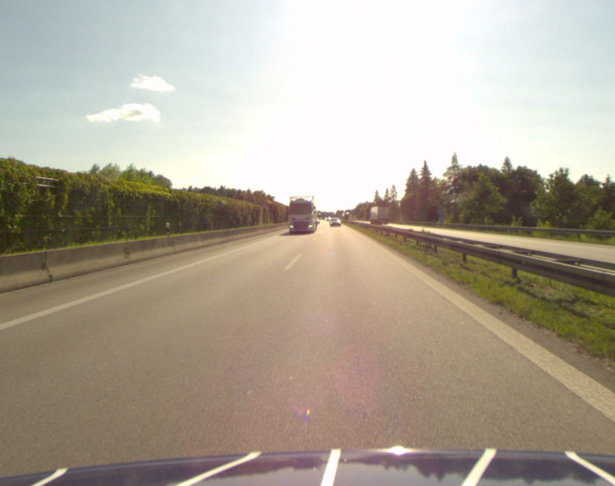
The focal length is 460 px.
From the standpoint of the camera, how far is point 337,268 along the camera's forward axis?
1465cm

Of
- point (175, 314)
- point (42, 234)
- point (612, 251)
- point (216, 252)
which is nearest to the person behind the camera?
point (175, 314)

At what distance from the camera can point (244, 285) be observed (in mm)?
11796

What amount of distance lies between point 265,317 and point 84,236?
44.2 feet

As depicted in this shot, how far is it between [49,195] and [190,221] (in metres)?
15.0

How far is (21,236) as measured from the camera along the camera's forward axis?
1499cm

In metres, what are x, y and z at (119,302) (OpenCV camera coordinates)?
(-3.98, 1.25, 10.16)

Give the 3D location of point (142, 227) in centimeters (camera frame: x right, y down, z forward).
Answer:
(-809, -79, 2339)

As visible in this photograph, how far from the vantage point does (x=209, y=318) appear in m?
8.06

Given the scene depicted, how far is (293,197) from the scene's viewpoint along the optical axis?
159 ft

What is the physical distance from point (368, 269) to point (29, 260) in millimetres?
9241

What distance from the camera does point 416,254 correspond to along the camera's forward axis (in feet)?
56.8

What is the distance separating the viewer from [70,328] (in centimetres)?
780

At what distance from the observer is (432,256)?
54.9 ft

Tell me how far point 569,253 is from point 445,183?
2235 inches

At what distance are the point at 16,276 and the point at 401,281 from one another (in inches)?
380

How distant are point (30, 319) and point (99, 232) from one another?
1168 centimetres

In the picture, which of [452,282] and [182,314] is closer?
[182,314]

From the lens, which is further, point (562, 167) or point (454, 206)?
point (454, 206)

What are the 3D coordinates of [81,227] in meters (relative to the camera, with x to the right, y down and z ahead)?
(-8.51, -0.64, 18.05)

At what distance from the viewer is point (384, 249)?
844 inches

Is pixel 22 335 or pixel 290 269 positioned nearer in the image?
pixel 22 335

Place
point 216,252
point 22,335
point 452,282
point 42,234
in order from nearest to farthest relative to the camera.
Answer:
point 22,335
point 452,282
point 42,234
point 216,252
